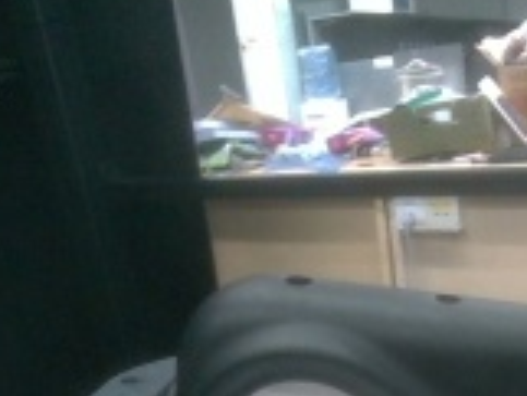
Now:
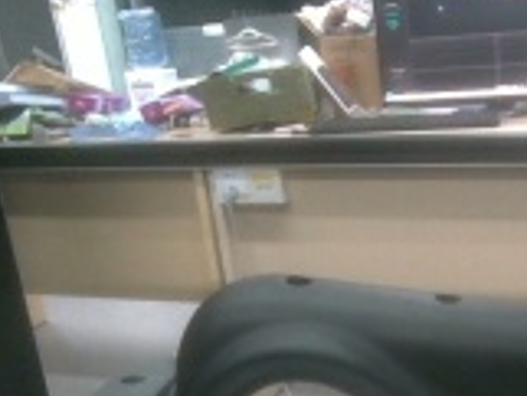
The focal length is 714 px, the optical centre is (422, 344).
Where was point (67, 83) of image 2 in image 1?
[261, 118]
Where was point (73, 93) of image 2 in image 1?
[266, 127]
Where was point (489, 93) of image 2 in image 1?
out of view
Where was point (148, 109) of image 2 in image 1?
[333, 141]
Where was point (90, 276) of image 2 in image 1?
hidden
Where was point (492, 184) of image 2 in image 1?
out of view
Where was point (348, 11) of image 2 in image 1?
out of view
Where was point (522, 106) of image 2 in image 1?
out of view
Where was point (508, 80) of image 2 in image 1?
out of view
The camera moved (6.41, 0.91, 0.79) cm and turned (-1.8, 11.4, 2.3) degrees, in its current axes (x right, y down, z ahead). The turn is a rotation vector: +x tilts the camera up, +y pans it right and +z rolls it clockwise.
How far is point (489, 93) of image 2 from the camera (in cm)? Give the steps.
Match in image 1: out of view, so can't triangulate
Estimated depth: about 178.7 cm
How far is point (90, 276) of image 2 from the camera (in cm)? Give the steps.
Match in image 1: hidden, so can't triangulate
Estimated depth: about 185.0 cm
